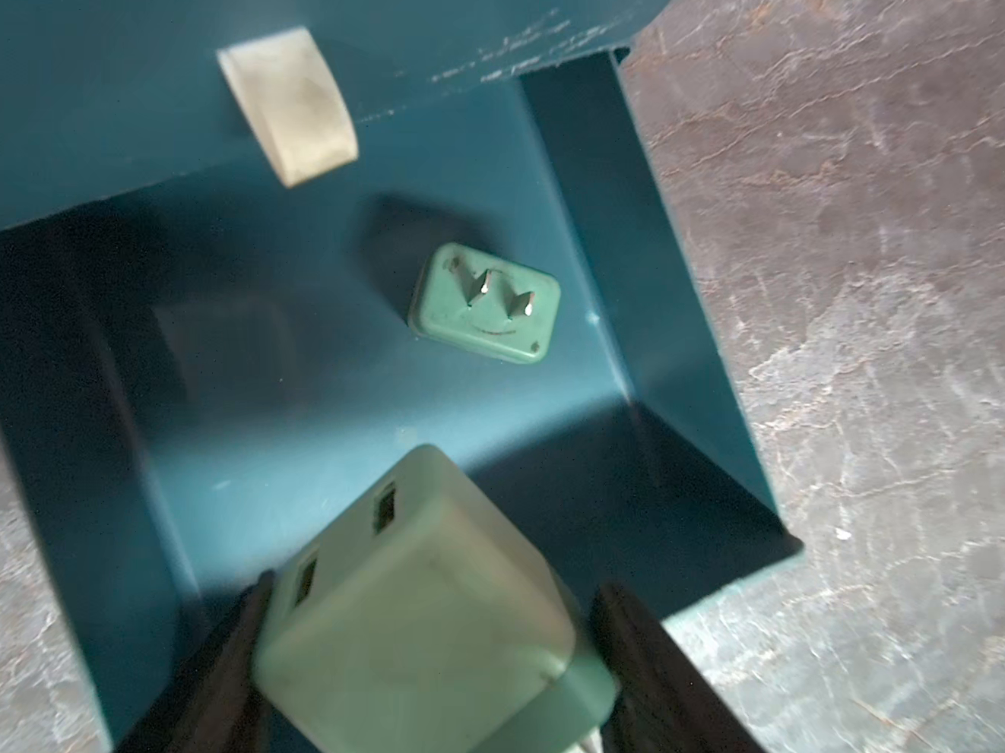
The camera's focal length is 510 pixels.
What's the actual width across the green plug, in centimetres? Digits only.
Answer:
2.7
What size is the green plug along its longest edge, in centimetres? Digits only.
Answer:
4.3
For this image, determine the depth of the bottom drawer. (in centimetres) Digits only.
Answer:
18.4
